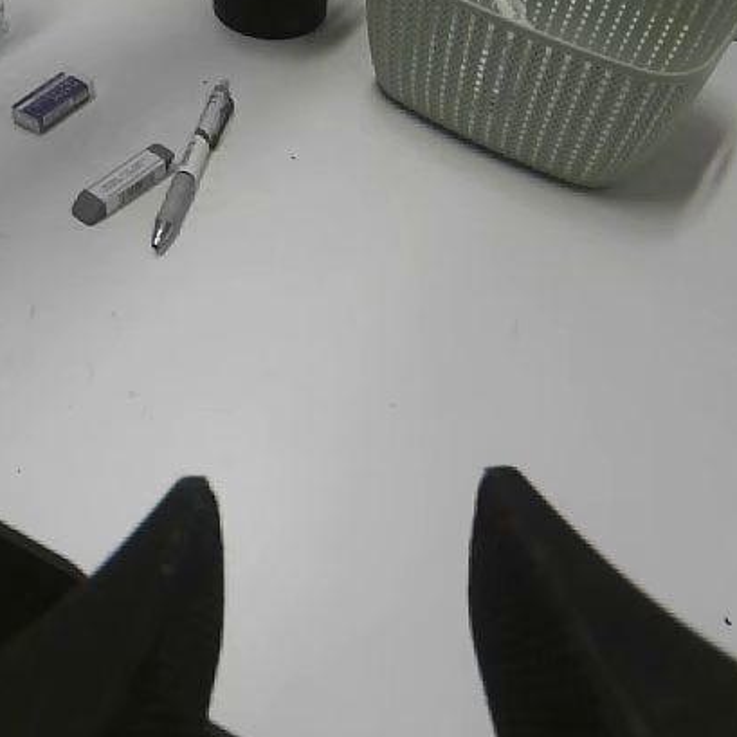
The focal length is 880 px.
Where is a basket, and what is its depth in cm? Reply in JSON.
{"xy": [563, 65], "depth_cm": 45.8}
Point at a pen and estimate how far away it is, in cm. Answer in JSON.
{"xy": [218, 110], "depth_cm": 52.3}
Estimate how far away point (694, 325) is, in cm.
45.5
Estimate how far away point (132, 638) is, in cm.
7.9
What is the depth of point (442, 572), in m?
0.36
